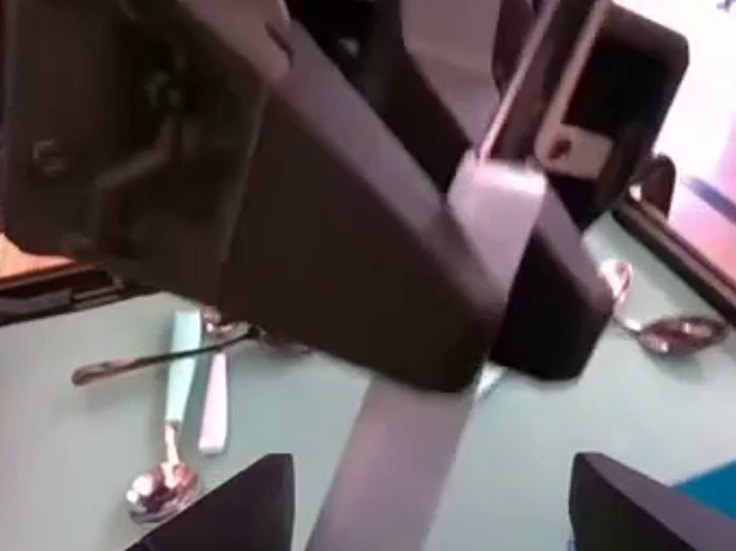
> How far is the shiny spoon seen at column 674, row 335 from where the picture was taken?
approx. 17.8 in
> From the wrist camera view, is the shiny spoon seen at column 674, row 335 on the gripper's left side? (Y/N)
N
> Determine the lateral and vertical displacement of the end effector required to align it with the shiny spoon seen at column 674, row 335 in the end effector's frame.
right 6.9 in, down 3.2 in
